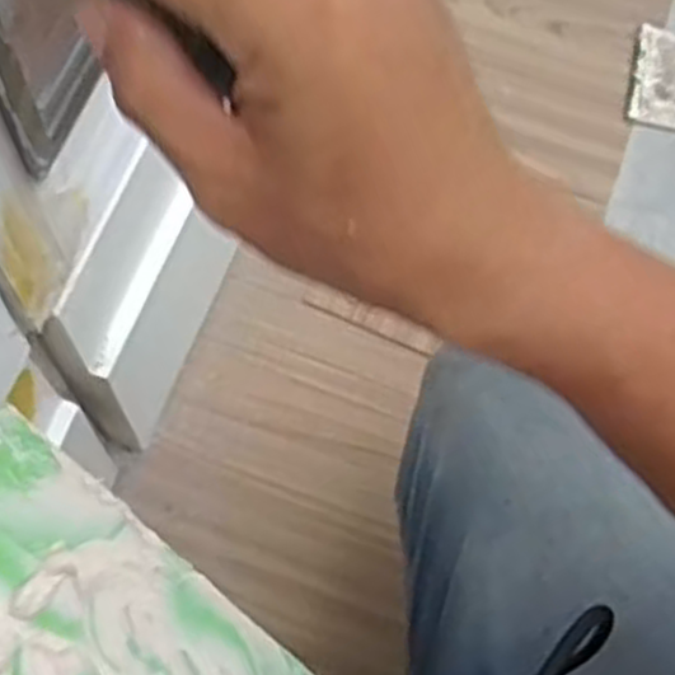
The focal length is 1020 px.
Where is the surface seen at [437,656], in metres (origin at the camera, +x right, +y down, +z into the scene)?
(0.054, 0.172, 0.546)

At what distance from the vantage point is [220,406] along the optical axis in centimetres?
87.8

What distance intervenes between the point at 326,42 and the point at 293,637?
2.051 ft

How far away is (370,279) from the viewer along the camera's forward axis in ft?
0.87

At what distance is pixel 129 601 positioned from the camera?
1.264 feet

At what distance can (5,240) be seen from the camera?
0.49 meters

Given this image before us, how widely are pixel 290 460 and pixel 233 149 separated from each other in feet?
2.05

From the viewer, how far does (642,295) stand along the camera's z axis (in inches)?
11.52

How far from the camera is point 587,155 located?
3.132ft

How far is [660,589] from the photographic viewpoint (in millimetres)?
529

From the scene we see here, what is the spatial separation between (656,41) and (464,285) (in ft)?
2.72

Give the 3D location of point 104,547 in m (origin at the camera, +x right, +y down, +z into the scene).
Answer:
(-0.090, 0.081, 0.386)

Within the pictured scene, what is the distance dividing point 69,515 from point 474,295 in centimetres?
19.7

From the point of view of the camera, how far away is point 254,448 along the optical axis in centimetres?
86.3

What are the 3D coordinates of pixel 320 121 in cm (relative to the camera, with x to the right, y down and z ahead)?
(-0.4, -5.0, 23.7)

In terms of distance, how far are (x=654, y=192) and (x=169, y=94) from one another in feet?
2.48

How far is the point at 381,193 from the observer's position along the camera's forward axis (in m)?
0.25
